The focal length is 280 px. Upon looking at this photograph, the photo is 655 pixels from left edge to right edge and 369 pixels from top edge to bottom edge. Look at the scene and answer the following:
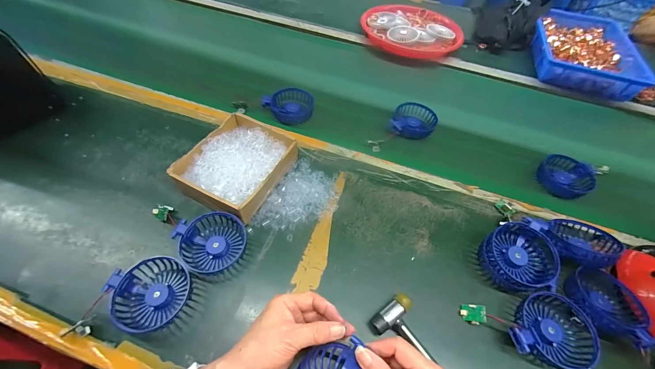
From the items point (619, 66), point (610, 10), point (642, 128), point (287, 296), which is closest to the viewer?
point (287, 296)

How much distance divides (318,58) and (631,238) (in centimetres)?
73.9

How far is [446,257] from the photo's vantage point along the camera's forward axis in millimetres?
433

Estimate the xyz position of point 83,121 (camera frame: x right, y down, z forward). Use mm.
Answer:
(-483, -125, 553)

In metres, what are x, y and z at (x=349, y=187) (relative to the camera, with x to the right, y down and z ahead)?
(0.039, 0.006, 0.491)

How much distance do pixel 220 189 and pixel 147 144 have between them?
22.0 centimetres

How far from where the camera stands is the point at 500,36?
2.503 feet

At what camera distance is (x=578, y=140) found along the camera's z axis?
2.205 ft

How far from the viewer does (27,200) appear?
0.450m

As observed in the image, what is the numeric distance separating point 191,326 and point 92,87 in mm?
559

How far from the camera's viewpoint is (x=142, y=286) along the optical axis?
0.380 meters

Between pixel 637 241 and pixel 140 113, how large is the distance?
3.022 feet

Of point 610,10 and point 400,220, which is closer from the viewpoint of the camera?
point 400,220

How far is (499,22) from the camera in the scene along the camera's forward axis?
78.6 centimetres

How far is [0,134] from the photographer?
51.0 cm

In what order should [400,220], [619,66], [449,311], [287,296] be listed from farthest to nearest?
[619,66] > [400,220] > [449,311] > [287,296]

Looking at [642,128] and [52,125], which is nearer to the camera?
[52,125]

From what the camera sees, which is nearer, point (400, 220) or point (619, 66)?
point (400, 220)

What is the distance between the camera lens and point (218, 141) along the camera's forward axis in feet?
1.545

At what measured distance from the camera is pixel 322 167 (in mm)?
511

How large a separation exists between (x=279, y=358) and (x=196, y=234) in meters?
0.225

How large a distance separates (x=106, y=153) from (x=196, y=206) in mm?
205

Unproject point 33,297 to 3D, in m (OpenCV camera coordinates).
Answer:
(-0.385, 0.149, 0.365)
